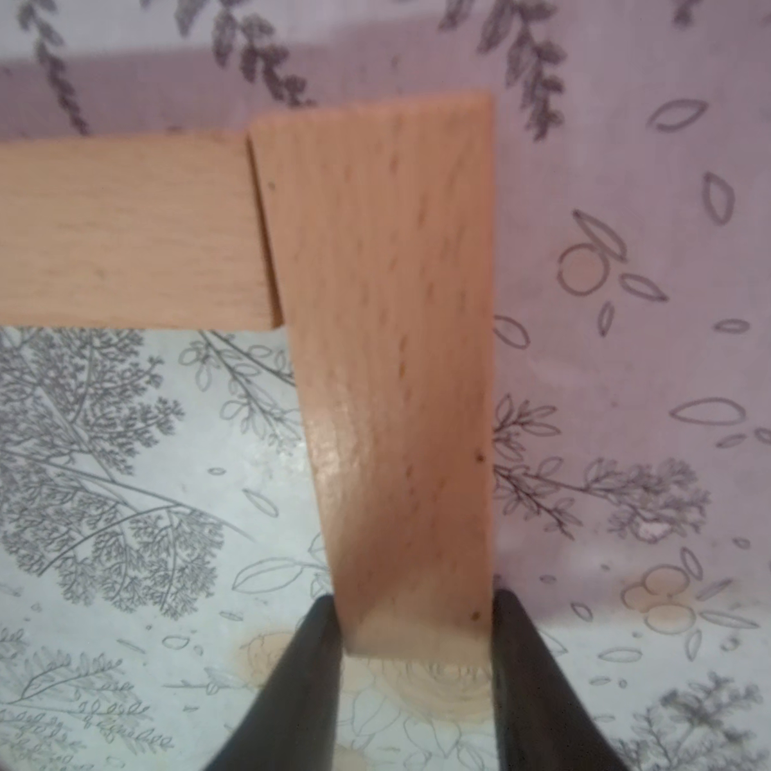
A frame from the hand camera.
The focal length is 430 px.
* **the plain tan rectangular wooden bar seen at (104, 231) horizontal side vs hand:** Left
